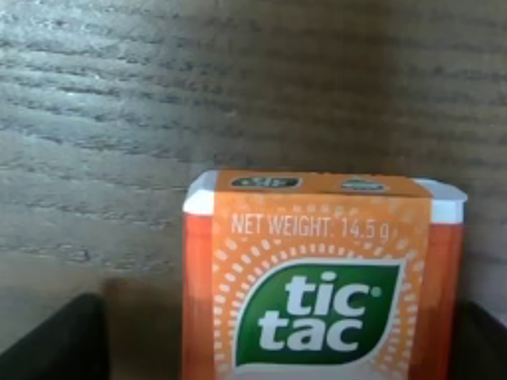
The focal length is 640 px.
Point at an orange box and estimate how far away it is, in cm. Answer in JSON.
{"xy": [323, 252], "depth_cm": 8.4}
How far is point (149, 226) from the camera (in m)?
0.099
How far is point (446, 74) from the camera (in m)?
0.100
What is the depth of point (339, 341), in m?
0.085
